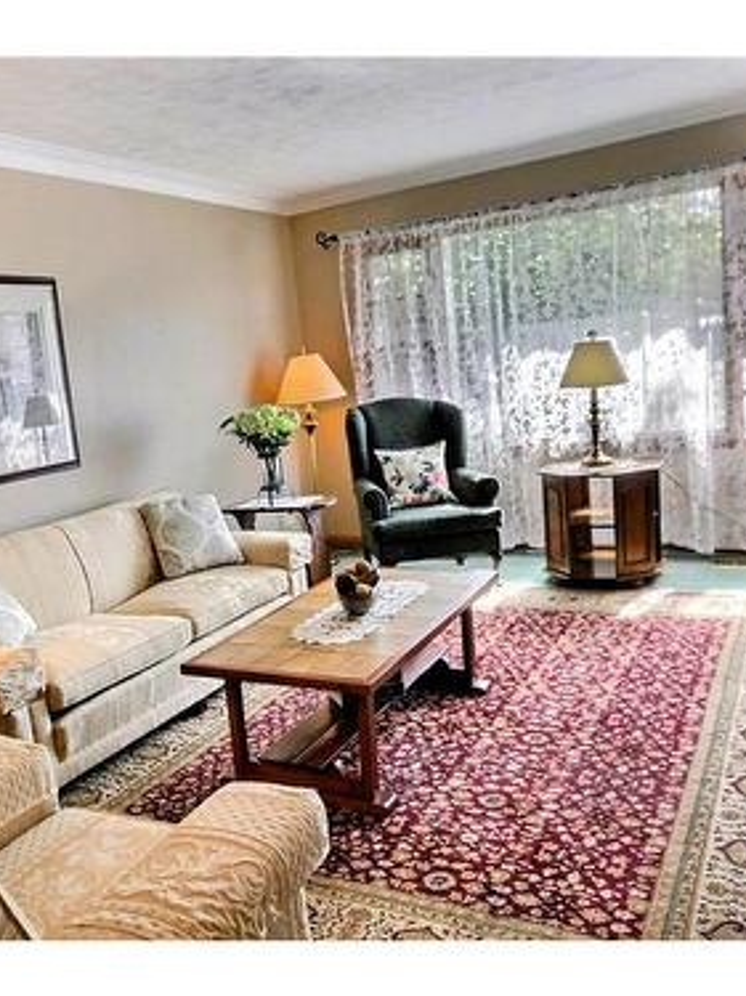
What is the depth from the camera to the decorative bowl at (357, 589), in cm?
296.1
